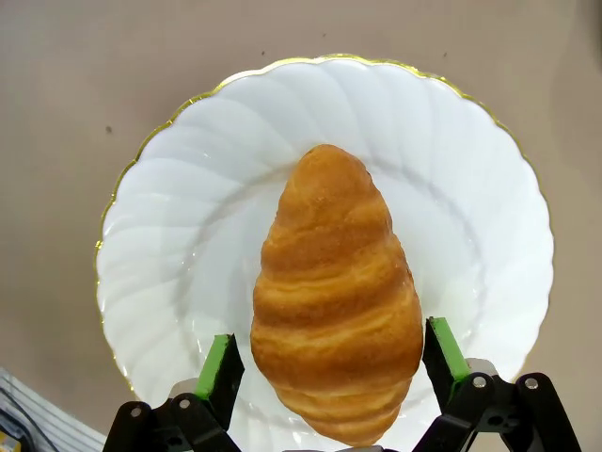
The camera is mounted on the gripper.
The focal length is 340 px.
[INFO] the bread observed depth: 11.3 centimetres
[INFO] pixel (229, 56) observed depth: 12.4 centimetres
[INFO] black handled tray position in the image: no black handled tray in this image
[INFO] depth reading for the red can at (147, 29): no red can in view
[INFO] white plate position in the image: (178, 236)
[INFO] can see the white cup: no
